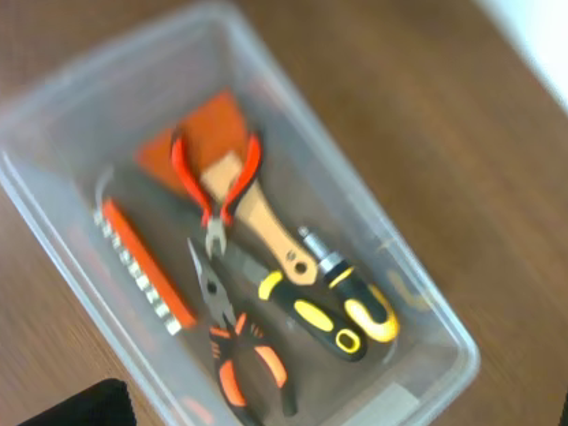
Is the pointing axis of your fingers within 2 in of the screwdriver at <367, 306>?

nope

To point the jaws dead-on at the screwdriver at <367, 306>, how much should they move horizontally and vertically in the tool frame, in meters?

0.016 m to the right, 0.128 m down

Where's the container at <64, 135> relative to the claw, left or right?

left

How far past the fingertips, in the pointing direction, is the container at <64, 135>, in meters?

0.305 m

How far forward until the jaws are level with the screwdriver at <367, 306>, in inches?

9.4 in

